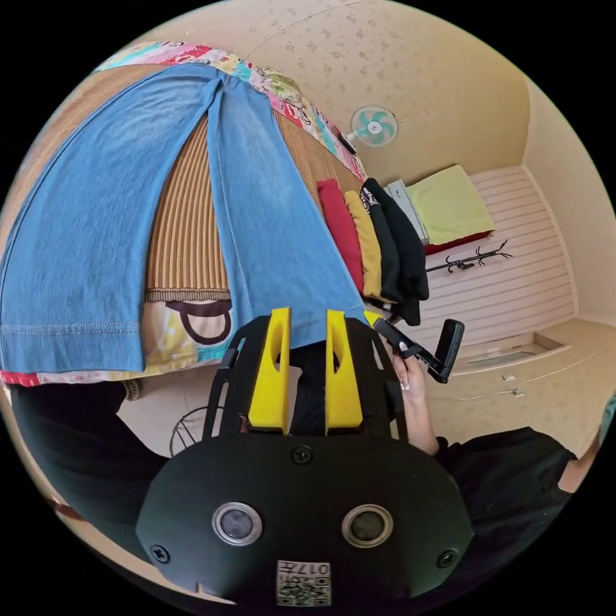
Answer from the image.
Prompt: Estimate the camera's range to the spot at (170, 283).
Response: Roughly 17.9 cm

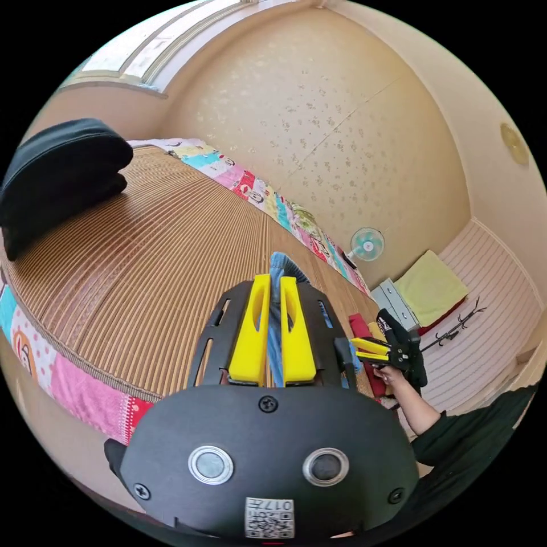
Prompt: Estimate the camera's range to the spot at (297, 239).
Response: Roughly 100.4 cm

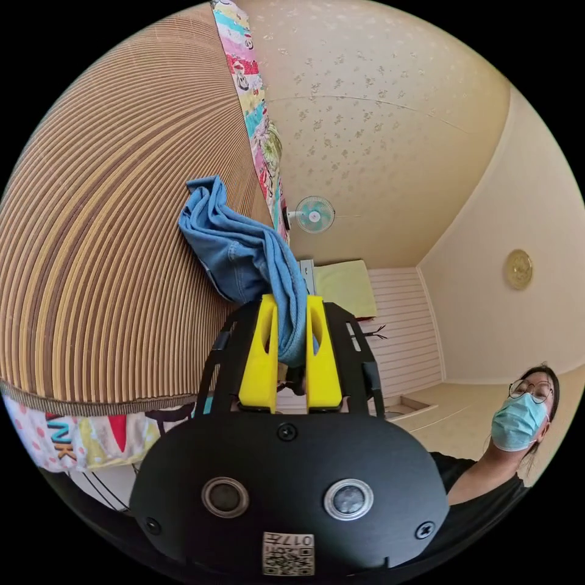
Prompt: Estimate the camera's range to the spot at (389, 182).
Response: Roughly 143.9 cm

